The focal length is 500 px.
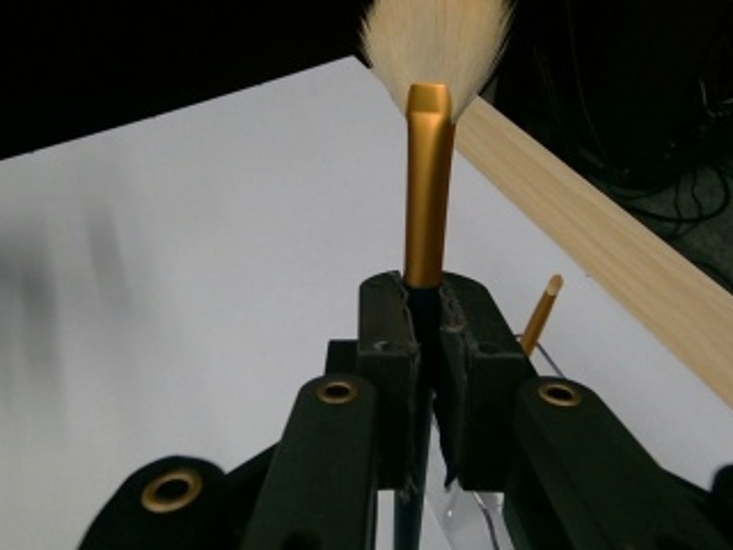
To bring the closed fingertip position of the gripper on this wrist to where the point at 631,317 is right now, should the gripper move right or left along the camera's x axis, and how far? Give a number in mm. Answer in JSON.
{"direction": "right", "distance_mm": 180}

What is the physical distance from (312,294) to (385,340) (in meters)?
0.305

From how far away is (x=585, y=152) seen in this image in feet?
4.688

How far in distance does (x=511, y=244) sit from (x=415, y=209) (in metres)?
0.330

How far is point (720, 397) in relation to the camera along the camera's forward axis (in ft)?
1.094

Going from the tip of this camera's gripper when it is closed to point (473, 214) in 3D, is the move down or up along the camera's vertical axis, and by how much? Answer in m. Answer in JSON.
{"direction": "up", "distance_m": 0.058}

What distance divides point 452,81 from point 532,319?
6.21 inches

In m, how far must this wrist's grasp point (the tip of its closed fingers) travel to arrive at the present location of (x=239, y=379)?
0.254

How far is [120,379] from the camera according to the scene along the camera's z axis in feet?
1.128

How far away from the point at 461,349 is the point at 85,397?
339mm

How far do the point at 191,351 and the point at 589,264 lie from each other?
32.2 cm

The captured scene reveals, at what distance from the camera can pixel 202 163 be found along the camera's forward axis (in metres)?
0.490

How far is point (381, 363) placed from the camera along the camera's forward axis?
75 millimetres

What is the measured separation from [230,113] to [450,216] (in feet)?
0.917

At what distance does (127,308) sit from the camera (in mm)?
383

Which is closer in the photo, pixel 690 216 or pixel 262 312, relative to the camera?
pixel 262 312

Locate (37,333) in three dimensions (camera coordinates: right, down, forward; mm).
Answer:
(-248, 44, 374)

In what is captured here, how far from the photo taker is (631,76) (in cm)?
123.3

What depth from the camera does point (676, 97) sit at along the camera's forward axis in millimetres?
1189

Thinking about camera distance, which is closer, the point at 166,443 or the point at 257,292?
the point at 166,443

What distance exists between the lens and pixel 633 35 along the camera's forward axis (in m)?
1.180

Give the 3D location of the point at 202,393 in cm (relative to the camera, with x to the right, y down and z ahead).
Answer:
(-11.0, 7.9, 33.4)

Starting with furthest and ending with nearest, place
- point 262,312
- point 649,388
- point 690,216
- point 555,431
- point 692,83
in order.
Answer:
point 690,216
point 692,83
point 262,312
point 649,388
point 555,431

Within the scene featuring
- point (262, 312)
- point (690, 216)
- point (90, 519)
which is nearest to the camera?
point (90, 519)

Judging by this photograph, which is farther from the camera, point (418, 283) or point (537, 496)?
point (418, 283)

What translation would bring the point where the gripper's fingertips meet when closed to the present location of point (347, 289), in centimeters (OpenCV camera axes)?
(-2.4, 0.5, 26.9)

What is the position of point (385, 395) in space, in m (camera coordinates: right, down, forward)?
(0.003, 0.018, 0.075)
